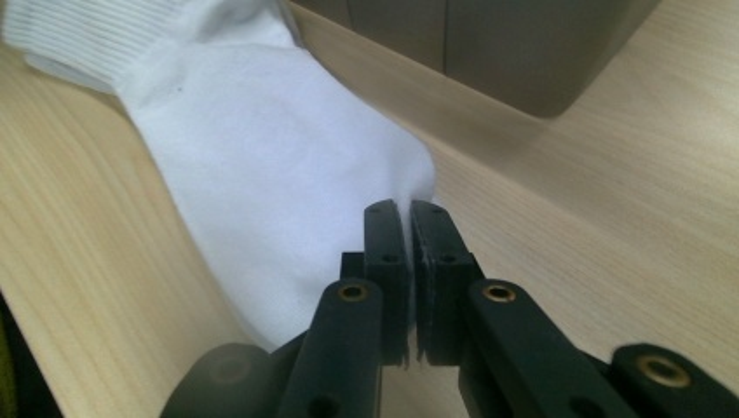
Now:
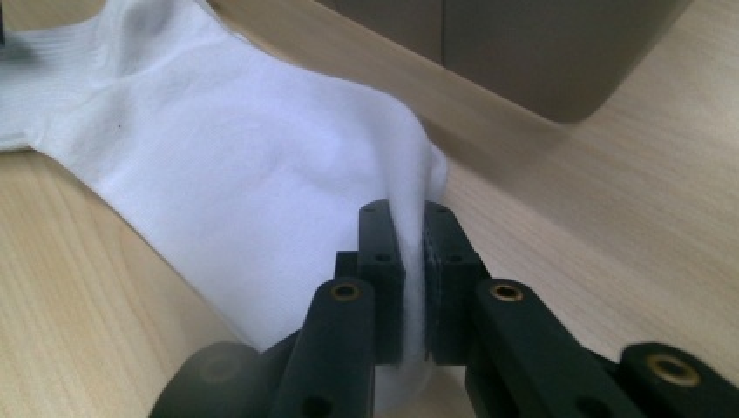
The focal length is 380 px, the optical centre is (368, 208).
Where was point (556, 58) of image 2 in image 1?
[535, 64]
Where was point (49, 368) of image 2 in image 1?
[119, 320]
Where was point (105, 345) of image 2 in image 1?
[166, 301]
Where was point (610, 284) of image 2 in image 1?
[583, 240]
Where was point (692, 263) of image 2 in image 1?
[646, 223]
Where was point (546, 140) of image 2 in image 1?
[529, 131]
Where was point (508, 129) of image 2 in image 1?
[498, 123]
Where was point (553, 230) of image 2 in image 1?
[537, 201]
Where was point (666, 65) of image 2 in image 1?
[624, 73]
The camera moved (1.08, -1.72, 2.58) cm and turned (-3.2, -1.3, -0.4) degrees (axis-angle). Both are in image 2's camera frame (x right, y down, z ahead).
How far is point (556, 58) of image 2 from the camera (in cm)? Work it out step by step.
Same point in image 1: (535, 64)
Lens distortion: small
Corrected for the turn = (535, 64) rotated by (3.2, 1.3, 0.4) degrees = (551, 39)
Shift in y = 39 - 58 = -19 px
Pixels from centre = 39 - 208 = -169 px
Depth = (focal length · move down - pixels from centre · move ahead) / shift = (380 · (-1.72) - (-169) · 2.58) / (-19) = (-653.6 - (-436.02)) / (-19) = -217.58 / (-19) = 11.5 cm
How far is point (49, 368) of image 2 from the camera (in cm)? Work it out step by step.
Same point in image 1: (119, 320)
Lens distortion: small
Corrected for the turn = (119, 320) rotated by (3.2, 1.3, 0.4) degrees = (134, 294)
Shift in x = 134 - 49 = 85 px
Pixels from centre = 134 - 368 = -234 px
Depth = (focal length · move right - pixels from centre · move ahead) / shift = (380 · 1.08 - (-234) · 2.58) / 85 = (410.4 - (-603.72)) / 85 = 1014.12 / 85 = 11.9 cm
